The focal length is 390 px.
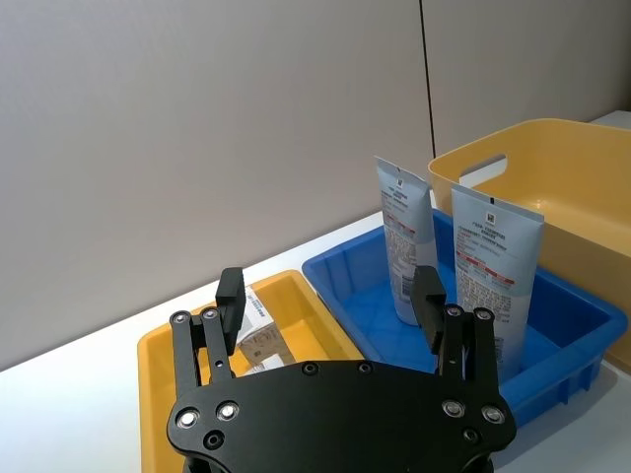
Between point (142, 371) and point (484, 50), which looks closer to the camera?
point (142, 371)

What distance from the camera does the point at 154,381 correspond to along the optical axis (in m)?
0.373

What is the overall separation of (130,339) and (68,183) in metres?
0.210

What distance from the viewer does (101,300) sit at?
1.565 ft

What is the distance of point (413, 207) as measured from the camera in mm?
321

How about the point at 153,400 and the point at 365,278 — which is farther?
the point at 365,278

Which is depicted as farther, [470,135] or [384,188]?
[470,135]

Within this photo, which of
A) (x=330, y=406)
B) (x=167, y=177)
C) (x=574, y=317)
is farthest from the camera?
(x=167, y=177)

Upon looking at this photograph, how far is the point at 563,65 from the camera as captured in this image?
0.646 m

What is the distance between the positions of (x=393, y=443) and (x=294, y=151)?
0.432 meters

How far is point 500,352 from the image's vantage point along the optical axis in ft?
0.995

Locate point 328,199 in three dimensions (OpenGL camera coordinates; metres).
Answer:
(0.020, 0.054, -0.559)

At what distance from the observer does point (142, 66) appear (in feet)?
1.246

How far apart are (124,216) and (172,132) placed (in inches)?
4.37

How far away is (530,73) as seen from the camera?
2.027 ft

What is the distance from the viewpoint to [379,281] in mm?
478

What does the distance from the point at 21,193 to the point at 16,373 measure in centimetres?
23.1

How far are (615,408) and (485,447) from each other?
0.299 meters

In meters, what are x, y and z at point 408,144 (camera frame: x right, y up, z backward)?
(0.139, 0.137, -0.573)

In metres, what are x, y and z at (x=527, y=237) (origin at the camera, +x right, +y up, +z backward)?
(0.132, 0.000, -0.239)

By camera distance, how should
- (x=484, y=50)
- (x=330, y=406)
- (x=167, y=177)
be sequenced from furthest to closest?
1. (x=484, y=50)
2. (x=167, y=177)
3. (x=330, y=406)

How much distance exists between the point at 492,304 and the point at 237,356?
28.8cm

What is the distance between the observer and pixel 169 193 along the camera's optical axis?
17.80 inches
